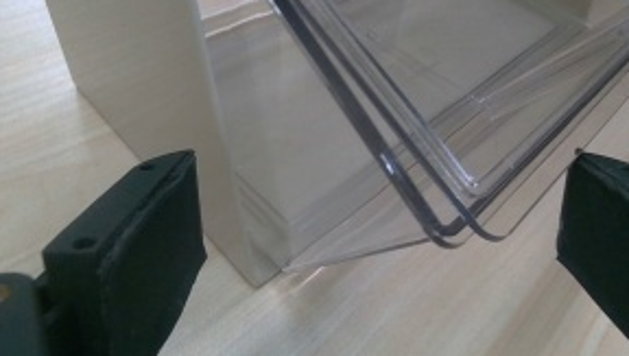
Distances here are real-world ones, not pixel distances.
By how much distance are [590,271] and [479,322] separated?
0.264ft

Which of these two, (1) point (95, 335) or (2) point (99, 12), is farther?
(2) point (99, 12)

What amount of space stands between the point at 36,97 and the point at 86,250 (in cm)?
16.7

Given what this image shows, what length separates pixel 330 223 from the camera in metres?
0.173

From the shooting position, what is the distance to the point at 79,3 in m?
0.148

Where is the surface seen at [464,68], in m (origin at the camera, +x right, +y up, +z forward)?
(0.079, 0.058, 0.245)

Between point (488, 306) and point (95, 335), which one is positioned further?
point (488, 306)

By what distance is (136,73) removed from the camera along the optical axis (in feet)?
0.461

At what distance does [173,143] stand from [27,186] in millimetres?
67

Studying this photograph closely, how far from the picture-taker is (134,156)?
18.6cm

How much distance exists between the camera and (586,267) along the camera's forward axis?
0.085 meters

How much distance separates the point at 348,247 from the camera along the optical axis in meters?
0.166

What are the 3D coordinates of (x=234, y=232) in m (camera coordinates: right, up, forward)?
(-0.024, -0.016, 0.144)

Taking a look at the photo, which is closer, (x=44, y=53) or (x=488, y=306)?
(x=488, y=306)

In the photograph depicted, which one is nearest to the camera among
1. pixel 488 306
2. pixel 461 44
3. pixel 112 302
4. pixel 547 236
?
pixel 112 302

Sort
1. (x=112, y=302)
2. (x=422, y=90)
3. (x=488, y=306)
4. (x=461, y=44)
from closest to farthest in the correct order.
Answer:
(x=112, y=302)
(x=488, y=306)
(x=422, y=90)
(x=461, y=44)

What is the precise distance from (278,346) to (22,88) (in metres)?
0.154

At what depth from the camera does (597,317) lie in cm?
16.3

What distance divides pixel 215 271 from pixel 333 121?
0.280 ft

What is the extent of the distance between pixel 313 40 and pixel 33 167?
0.469ft

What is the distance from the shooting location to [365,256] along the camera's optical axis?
0.549 feet

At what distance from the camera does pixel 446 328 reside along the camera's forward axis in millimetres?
155

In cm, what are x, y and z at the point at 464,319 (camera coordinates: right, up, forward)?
(4.9, -4.7, 15.8)
